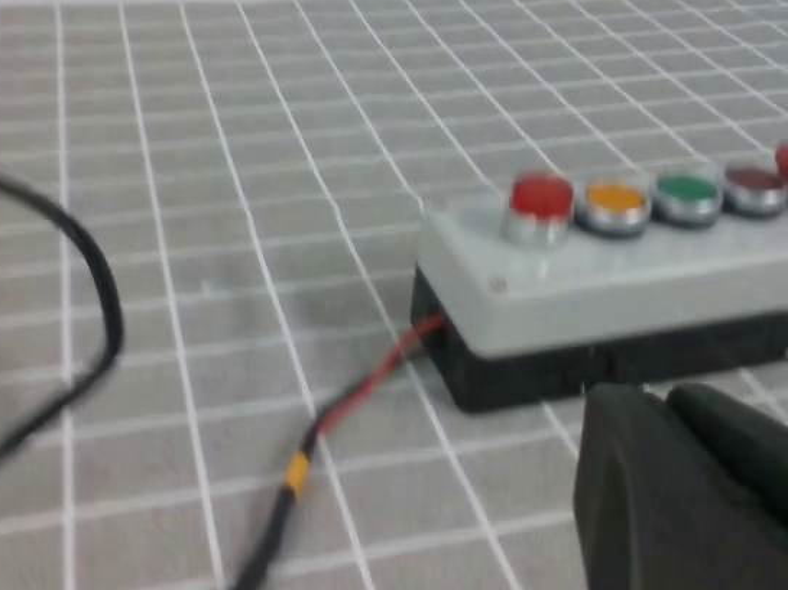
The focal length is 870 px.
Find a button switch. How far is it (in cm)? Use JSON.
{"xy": [538, 211], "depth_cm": 33.8}
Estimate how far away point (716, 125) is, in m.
0.573
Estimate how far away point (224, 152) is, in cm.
53.8
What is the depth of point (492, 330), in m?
0.331
